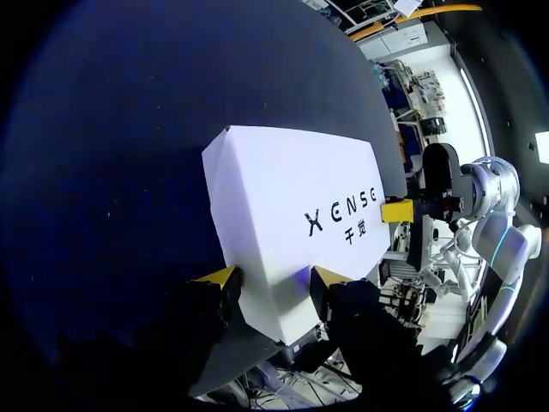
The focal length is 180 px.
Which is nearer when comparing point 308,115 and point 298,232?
point 298,232

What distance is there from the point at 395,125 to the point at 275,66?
3.946m

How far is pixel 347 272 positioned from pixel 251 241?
96mm

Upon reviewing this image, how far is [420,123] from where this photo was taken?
107.33 inches

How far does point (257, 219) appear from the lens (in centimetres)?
9.4

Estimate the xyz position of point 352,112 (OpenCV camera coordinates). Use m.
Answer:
(0.137, -0.158, 0.275)

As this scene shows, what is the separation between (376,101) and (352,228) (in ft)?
1.495

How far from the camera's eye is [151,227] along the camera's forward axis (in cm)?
9.2

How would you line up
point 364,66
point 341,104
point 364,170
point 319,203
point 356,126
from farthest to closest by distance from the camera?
1. point 364,66
2. point 356,126
3. point 341,104
4. point 364,170
5. point 319,203

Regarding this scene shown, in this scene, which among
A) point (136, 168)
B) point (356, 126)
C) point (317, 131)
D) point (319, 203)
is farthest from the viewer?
point (356, 126)

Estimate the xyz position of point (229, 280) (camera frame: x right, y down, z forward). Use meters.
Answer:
(-0.026, 0.044, 0.093)

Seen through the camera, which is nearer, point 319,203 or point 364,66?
point 319,203

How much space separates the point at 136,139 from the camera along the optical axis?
0.286 ft

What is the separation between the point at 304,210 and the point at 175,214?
83 mm

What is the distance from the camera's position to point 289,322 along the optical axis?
99mm

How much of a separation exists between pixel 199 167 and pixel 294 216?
0.072m

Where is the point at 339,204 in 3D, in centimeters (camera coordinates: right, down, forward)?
(5.1, 0.3, 13.9)

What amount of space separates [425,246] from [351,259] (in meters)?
1.475

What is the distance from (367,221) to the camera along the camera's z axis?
0.553 feet

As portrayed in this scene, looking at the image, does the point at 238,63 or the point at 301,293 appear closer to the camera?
the point at 301,293

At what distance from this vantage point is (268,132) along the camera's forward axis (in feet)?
0.344

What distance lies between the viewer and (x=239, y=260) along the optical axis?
0.107 meters

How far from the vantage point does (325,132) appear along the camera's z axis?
21.0cm
